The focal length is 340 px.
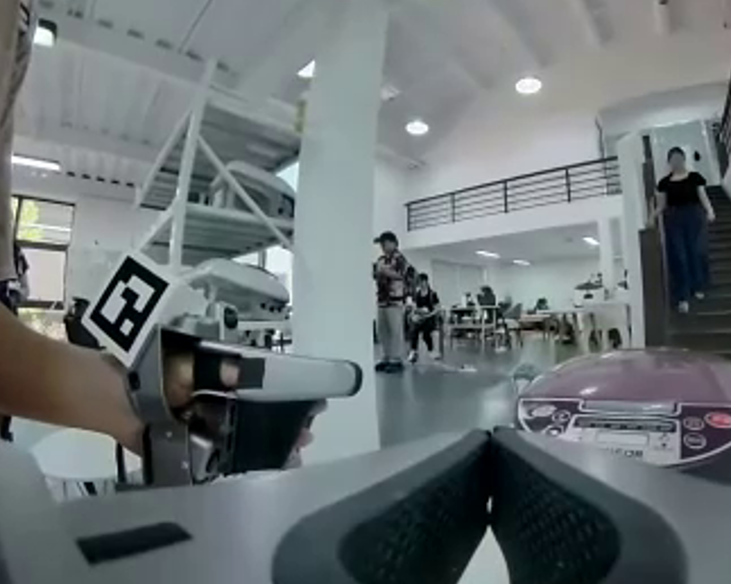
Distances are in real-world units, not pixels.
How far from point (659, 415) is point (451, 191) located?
28.170 ft

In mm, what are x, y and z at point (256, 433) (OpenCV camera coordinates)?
(-86, 105, 265)

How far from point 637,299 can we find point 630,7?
6.502m

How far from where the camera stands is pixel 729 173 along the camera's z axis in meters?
2.976

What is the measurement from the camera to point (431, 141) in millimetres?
8824

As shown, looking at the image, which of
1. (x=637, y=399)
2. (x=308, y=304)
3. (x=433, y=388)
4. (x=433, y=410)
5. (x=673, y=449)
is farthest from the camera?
(x=433, y=388)

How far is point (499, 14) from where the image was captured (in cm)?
490.6

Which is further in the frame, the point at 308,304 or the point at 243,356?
the point at 308,304

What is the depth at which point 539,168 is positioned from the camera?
21.293 ft

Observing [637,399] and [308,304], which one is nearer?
[637,399]

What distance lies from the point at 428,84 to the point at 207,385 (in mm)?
8647

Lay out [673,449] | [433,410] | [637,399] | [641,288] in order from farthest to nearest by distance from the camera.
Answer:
[433,410]
[641,288]
[637,399]
[673,449]

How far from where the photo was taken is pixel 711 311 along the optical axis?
2.082m

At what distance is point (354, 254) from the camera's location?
144.8 centimetres

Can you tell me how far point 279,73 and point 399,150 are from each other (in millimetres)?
7197

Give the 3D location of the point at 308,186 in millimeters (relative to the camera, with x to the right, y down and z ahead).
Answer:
(-245, -424, 1431)

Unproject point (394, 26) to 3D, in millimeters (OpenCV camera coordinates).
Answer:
(197, -5036, 5591)

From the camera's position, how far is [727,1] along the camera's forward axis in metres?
2.485

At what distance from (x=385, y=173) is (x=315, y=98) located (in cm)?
755.1

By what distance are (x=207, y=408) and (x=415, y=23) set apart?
735.3 cm

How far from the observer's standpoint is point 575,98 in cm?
575.8

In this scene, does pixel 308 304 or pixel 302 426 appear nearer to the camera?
pixel 302 426

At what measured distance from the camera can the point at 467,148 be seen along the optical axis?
7870 millimetres
